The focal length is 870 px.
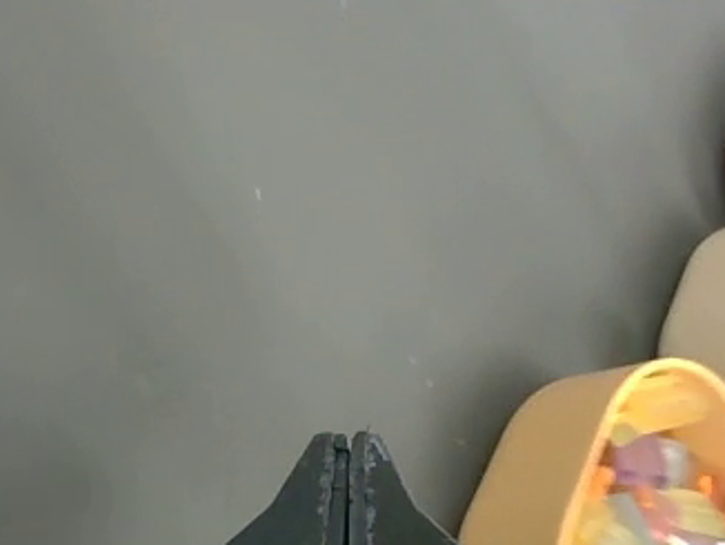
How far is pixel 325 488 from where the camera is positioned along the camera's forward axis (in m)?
0.113

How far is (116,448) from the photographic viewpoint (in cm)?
18.1

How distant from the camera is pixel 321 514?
4.04 inches

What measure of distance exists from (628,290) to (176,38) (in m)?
0.171

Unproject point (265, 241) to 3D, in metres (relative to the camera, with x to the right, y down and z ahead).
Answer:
(-0.024, -0.007, 0.215)

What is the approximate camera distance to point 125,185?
196 millimetres

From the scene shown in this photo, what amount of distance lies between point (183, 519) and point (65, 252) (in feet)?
0.206

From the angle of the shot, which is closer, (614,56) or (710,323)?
(710,323)

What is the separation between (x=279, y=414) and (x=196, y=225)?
0.049 metres

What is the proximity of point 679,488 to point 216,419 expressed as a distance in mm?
133

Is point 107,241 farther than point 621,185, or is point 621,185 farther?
point 621,185

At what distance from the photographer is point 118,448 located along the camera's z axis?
0.181m

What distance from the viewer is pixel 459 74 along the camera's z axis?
0.269 m

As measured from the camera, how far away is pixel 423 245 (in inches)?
9.65

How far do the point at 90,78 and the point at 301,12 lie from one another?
0.216ft

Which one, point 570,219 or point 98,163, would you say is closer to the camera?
point 98,163

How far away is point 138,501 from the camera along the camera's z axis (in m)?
0.181

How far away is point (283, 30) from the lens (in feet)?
0.762

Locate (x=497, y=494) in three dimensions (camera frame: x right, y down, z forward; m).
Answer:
(0.035, 0.058, 0.224)

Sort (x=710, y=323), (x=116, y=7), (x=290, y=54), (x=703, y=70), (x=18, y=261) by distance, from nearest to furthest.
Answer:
(x=18, y=261), (x=116, y=7), (x=290, y=54), (x=710, y=323), (x=703, y=70)

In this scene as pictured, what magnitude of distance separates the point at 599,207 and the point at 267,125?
0.421 feet

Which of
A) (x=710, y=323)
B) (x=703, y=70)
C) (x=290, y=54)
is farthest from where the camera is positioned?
(x=703, y=70)

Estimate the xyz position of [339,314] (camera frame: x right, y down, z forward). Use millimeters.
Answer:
(-6, 11, 223)
